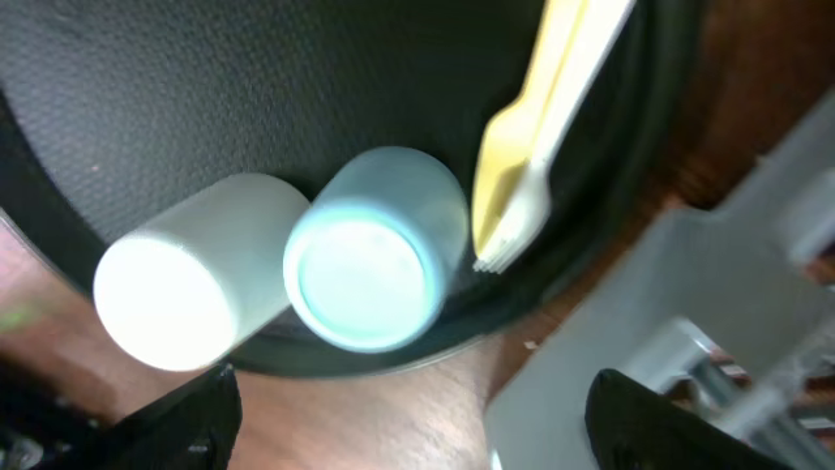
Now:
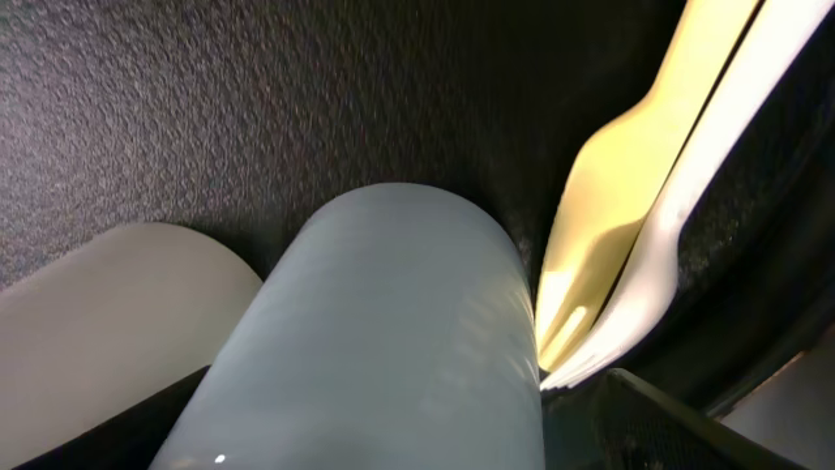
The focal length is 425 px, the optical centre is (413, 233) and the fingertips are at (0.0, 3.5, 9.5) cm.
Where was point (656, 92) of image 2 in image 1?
[523, 93]
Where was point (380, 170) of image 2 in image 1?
[382, 139]
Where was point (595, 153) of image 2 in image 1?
[494, 127]
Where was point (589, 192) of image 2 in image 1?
[493, 149]
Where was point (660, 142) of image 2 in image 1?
[529, 122]
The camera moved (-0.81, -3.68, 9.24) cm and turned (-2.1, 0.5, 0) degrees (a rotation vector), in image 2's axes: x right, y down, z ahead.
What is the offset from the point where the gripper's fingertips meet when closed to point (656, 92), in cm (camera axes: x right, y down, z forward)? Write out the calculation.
In image 1: (523, 93)
Lens distortion: small
With the camera's turn undone = (523, 93) rotated by (2.1, -0.5, 0) degrees = (520, 76)
Parallax in x = 520 − 656 = -136 px
Pixels from centre = 520 − 413 = 107 px
Depth = (focal length × move right − pixels from centre × move ahead) / parallax = (425 × (-0.81) − 107 × 9.24) / (-136) = (-344.25 − 988.68) / (-136) = -1332.93 / (-136) = 9.8 cm
Right of the camera = (x − centre x) × depth / focal length = (656 − 413) × 9.8 / 425 = 5.6 cm
Down from the camera = (y − centre y) × depth / focal length = (92 − 233) × 9.8 / 425 = -3.3 cm
Offset = (right, down, depth) − fingertips = (5.6, -3.3, 9.8) − (0.0, 3.5, 9.5) = (5.6, -6.8, 0.3) cm
Would the fingertips close on that exact spot? no
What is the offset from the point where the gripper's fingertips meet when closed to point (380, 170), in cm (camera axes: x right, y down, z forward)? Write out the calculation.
In image 1: (382, 139)
Lens distortion: small
With the camera's turn undone = (382, 139) rotated by (2.1, -0.5, 0) degrees = (378, 122)
Parallax in y = 122 − 170 = -48 px
Pixels from centre = 122 − 233 = -111 px
Depth = (focal length × move down − pixels from centre × move ahead) / parallax = (425 × (-3.68) − (-111) × 9.24) / (-48) = (-1564 − (-1025.64)) / (-48) = -538.36 / (-48) = 11.2 cm
Right of the camera = (x − centre x) × depth / focal length = (380 − 413) × 11.2 / 425 = -0.9 cm
Down from the camera = (y − centre y) × depth / focal length = (170 − 233) × 11.2 / 425 = -1.7 cm
Offset = (right, down, depth) − fingertips = (-0.9, -1.7, 11.2) − (0.0, 3.5, 9.5) = (-0.9, -5.2, 1.7) cm
Would the fingertips close on that exact spot? no
